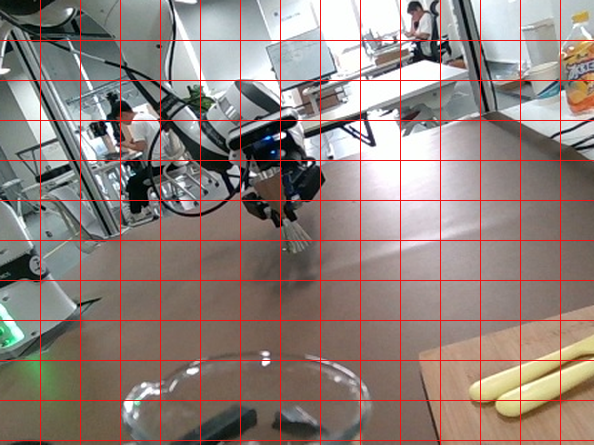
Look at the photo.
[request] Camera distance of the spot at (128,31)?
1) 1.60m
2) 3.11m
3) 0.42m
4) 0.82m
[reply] 4
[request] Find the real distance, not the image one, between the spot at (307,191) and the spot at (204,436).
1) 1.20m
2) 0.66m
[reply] 2
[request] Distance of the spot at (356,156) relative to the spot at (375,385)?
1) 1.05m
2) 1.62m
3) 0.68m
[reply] 1
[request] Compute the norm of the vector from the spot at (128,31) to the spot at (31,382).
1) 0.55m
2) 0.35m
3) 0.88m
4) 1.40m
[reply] 1
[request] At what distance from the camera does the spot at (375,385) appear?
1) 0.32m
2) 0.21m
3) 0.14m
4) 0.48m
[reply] 4
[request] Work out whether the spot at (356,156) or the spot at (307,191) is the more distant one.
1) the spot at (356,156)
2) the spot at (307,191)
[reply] 1
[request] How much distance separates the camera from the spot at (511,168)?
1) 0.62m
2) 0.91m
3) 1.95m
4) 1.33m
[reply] 2
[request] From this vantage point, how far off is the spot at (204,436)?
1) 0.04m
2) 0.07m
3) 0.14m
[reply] 3
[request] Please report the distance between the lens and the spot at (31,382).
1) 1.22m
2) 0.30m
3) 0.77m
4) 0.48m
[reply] 3
